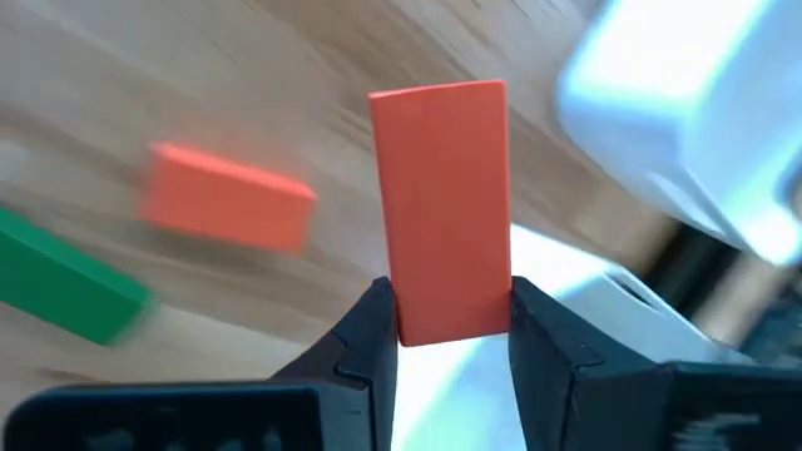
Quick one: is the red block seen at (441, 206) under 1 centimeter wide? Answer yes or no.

no

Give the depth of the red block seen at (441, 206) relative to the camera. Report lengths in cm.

I'd estimate 9.0 centimeters.

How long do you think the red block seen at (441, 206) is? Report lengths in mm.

I'd guess 59 millimeters.

